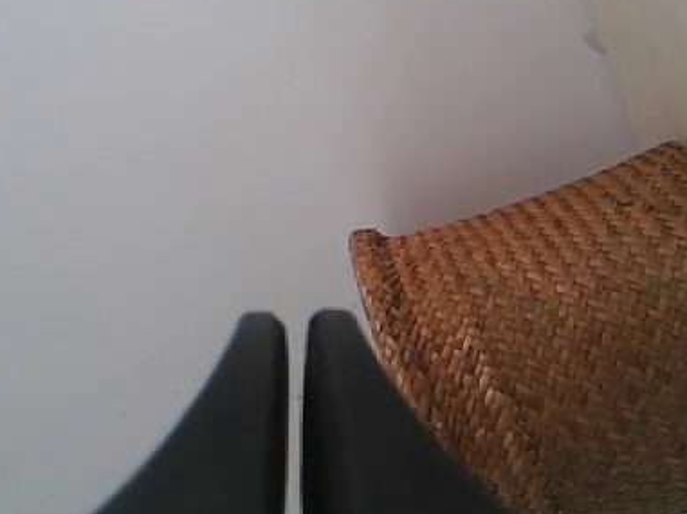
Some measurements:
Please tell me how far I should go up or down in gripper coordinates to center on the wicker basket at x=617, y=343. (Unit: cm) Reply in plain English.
The up/down move of the end effector in its own frame that lines it up with the wicker basket at x=617, y=343 is 20.7 cm down.

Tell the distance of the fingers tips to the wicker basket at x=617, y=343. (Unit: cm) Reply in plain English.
The gap from the gripper tips to the wicker basket is around 42.3 cm.

